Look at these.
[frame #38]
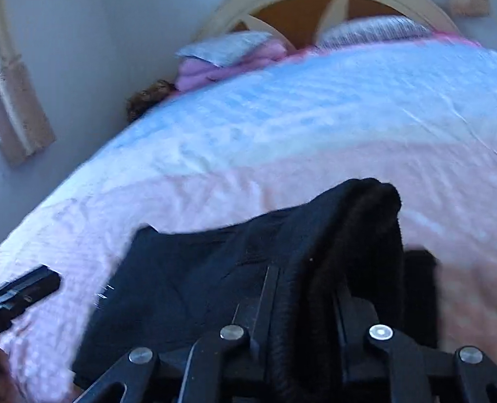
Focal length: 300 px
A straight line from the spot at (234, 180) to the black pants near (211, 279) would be 0.247 m long.
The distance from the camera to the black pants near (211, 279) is 0.230 m.
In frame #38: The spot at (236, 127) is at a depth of 0.680 m.
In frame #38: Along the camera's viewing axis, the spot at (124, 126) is 2.092 m out.
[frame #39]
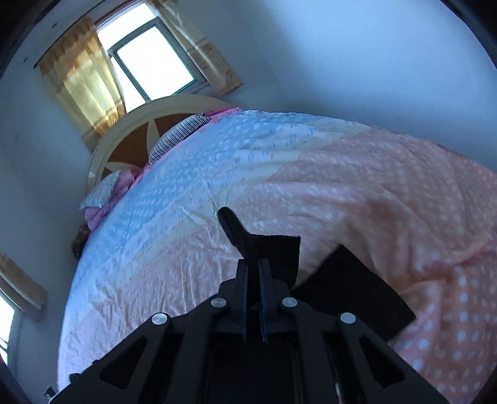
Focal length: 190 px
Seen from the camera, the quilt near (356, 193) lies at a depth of 0.243 m.
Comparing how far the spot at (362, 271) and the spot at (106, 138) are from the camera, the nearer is the spot at (362, 271).
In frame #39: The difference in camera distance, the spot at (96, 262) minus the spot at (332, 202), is 0.418 m.
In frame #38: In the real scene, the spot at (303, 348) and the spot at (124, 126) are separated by 2.309 m, point to point.
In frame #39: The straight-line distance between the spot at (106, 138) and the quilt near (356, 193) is 1.979 m.
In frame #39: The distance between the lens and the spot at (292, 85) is 1.618 m.
